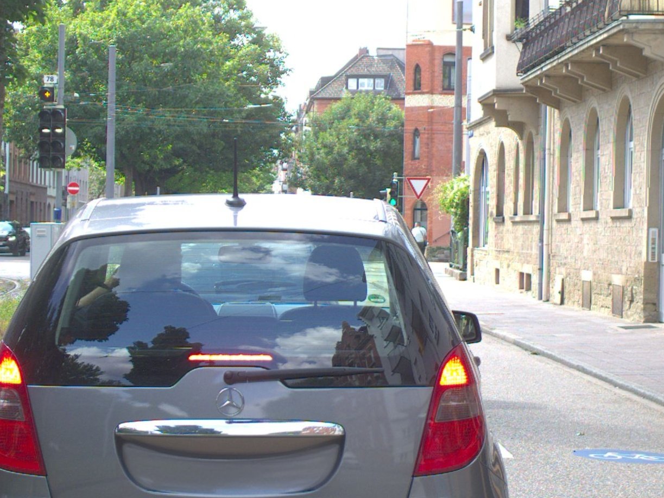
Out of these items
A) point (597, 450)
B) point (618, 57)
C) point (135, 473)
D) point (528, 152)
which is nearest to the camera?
point (135, 473)

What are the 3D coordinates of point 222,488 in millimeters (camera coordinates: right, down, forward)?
(-323, 705, 5512)

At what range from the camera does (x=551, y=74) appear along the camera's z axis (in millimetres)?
36397

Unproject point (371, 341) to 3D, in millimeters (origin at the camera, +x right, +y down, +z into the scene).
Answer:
(125, 290, 5839)

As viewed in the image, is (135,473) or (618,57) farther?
(618,57)

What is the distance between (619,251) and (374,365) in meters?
27.7

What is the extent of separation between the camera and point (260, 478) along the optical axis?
5.52m

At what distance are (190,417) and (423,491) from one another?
73 cm

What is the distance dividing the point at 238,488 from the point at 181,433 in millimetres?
250

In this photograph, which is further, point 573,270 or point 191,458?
point 573,270

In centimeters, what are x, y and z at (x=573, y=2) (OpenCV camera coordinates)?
(503, -508, 3878)

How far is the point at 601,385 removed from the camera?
18945mm

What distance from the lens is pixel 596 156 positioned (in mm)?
35811

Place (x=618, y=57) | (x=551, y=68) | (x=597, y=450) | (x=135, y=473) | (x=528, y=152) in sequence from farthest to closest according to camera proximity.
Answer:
1. (x=528, y=152)
2. (x=551, y=68)
3. (x=618, y=57)
4. (x=597, y=450)
5. (x=135, y=473)

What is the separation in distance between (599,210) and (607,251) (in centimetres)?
115

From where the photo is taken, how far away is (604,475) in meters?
11.7

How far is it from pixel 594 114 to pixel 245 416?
102ft

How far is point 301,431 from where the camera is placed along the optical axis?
18.3ft

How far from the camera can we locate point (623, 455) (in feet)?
41.9

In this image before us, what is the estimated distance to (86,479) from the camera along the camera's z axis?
555 centimetres

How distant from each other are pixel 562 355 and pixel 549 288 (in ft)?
59.1

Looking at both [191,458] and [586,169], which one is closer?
[191,458]

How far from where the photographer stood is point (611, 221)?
34056mm
